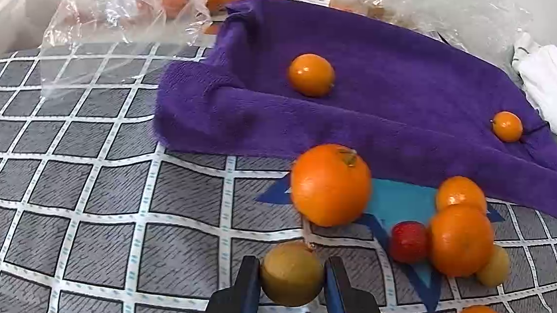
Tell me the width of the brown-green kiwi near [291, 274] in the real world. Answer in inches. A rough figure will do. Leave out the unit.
1
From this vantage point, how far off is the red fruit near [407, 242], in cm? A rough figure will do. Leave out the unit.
14
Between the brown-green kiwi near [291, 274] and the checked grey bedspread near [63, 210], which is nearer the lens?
brown-green kiwi
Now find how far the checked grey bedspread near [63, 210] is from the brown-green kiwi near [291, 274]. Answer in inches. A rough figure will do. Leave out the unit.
5
